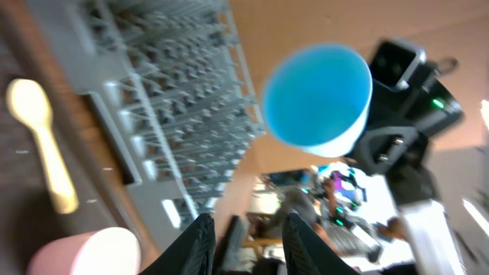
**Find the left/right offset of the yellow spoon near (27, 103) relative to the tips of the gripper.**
left by 244 mm

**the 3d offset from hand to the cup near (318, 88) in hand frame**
right by 60 mm, up by 19 mm and forward by 132 mm

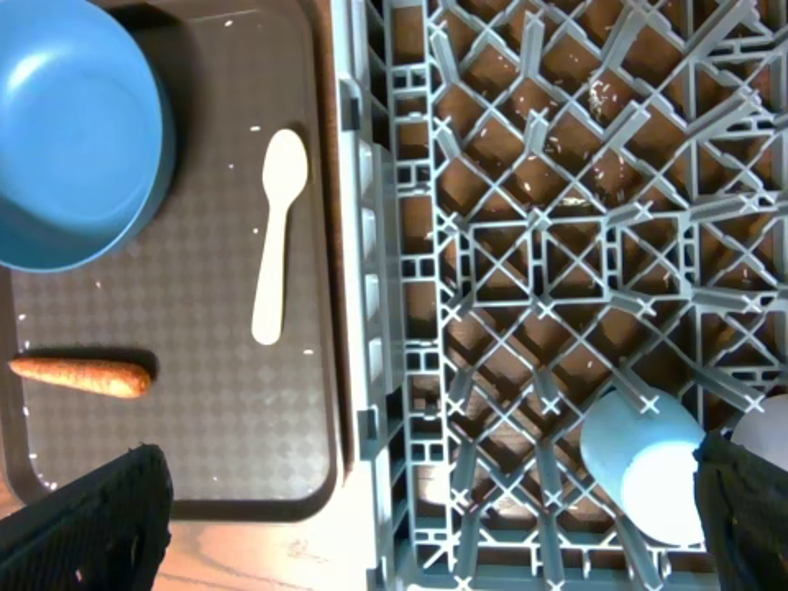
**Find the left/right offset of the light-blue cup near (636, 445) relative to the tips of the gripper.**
right by 115 mm

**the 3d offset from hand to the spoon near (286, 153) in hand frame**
left by 103 mm, up by 1 mm and forward by 329 mm

